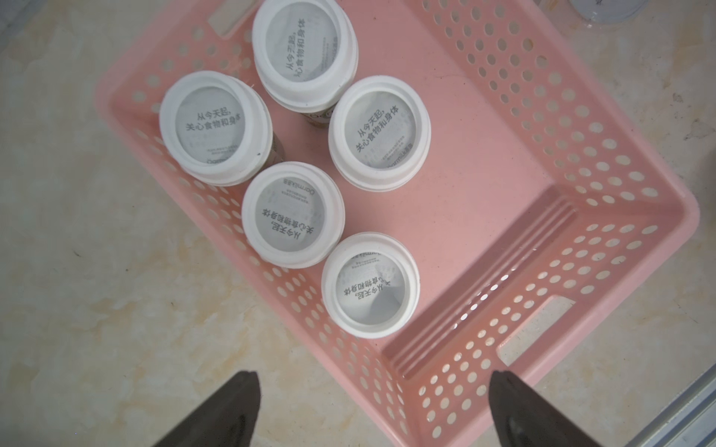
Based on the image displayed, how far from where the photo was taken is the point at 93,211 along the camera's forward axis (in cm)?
24.6

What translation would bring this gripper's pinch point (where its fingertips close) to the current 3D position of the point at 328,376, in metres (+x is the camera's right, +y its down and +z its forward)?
(-0.037, 0.084, 0.156)

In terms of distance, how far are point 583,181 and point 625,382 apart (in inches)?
8.05

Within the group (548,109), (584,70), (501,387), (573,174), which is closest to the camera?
(501,387)

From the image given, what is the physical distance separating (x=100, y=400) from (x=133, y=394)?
0.035 m

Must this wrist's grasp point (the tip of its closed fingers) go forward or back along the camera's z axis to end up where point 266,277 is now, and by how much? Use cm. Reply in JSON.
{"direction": "forward", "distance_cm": 8.1}

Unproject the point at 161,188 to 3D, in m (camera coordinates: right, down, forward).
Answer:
(-0.199, -0.041, 0.245)

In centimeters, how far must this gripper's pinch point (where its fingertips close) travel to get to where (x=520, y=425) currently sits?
5.0

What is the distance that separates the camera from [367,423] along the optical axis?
25.4cm

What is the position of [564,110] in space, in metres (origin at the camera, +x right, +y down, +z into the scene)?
(0.142, -0.082, 0.178)

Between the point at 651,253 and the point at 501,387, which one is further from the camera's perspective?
the point at 651,253

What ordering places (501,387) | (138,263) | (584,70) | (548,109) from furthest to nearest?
(138,263) > (548,109) > (584,70) > (501,387)

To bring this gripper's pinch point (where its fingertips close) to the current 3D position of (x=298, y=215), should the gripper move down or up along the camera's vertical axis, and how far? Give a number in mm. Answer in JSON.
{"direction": "up", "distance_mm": 62}

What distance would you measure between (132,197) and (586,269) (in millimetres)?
407

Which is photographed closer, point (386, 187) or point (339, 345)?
point (386, 187)

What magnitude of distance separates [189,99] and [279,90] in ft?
0.198

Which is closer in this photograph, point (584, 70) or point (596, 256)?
point (584, 70)

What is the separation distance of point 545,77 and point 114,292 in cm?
41.3

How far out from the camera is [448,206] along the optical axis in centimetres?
24.0

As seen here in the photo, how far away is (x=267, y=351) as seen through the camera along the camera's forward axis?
0.251 metres

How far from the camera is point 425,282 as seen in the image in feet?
0.798

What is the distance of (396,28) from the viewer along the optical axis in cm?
23.2

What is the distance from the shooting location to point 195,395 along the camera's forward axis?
253 mm

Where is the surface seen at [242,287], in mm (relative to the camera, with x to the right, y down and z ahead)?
(-122, 50, 248)

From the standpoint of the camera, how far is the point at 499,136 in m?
0.236

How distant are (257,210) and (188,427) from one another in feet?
0.411

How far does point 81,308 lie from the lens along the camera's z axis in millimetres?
250
